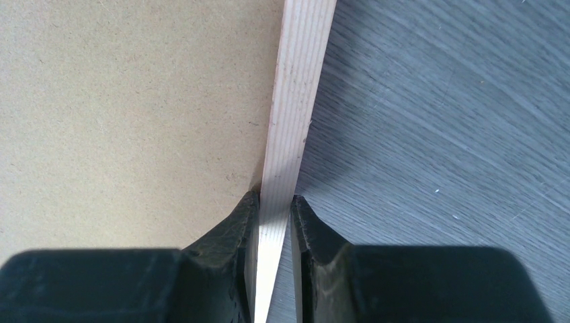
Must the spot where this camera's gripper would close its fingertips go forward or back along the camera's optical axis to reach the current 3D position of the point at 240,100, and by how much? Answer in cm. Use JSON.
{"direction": "back", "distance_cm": 2.8}

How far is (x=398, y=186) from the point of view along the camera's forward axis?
5.67 inches

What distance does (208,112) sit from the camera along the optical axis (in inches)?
4.98

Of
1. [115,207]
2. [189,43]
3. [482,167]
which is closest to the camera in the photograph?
[189,43]

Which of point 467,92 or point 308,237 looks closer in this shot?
point 308,237

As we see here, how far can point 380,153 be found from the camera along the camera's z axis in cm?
13.4

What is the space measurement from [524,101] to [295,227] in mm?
101

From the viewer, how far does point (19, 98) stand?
0.14 metres

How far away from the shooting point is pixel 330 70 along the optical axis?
0.376ft

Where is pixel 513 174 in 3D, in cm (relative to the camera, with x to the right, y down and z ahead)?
(10.6, 0.4, 13.1)

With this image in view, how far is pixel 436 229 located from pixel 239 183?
0.11m

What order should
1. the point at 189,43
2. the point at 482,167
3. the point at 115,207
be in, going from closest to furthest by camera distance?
the point at 189,43 → the point at 482,167 → the point at 115,207

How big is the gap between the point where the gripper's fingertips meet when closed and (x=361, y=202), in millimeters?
46

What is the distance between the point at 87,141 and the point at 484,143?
0.19 metres

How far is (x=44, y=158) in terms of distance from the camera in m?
0.16

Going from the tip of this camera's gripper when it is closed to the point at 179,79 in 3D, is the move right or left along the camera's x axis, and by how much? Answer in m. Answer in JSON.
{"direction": "left", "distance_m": 0.039}

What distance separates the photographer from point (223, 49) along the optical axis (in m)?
0.11

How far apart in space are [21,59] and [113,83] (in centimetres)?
4.1

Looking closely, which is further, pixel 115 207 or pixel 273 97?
pixel 115 207

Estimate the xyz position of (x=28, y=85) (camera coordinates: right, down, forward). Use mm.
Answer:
(-116, -36, 131)

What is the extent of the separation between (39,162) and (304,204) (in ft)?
0.49

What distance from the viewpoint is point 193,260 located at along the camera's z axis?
0.04 metres

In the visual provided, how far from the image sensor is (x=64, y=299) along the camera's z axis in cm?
3.1

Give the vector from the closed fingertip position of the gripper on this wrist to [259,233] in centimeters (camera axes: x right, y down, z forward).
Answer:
(-0.8, 1.7, 0.3)

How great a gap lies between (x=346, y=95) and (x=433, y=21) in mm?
39

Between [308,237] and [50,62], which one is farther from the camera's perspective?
[50,62]

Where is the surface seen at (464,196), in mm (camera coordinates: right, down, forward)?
(90, 15, 142)
